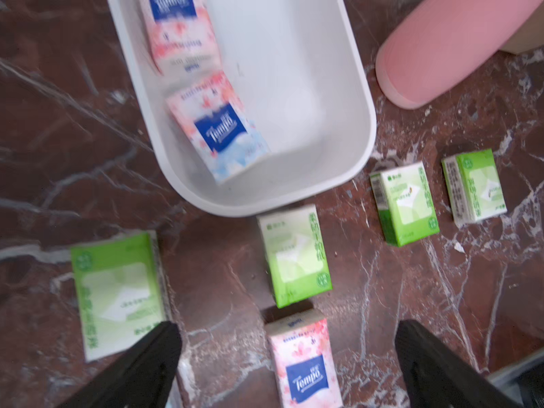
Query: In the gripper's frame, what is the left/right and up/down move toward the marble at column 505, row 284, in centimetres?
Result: right 28.3, then down 13.5
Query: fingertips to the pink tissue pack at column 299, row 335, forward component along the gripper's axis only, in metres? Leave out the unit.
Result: 0.064
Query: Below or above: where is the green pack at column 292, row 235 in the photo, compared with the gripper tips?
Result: above
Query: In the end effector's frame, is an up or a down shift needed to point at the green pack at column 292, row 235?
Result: down
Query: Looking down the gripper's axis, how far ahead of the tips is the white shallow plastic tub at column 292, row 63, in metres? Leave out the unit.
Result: 0.209
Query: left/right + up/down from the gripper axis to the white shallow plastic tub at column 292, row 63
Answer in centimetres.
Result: right 0.5, then up 10.1
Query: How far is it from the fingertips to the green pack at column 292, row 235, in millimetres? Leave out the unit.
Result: 105
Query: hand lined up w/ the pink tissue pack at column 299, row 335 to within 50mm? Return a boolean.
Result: false
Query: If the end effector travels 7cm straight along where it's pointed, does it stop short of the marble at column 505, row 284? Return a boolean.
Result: true
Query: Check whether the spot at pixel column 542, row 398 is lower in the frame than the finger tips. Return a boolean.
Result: true
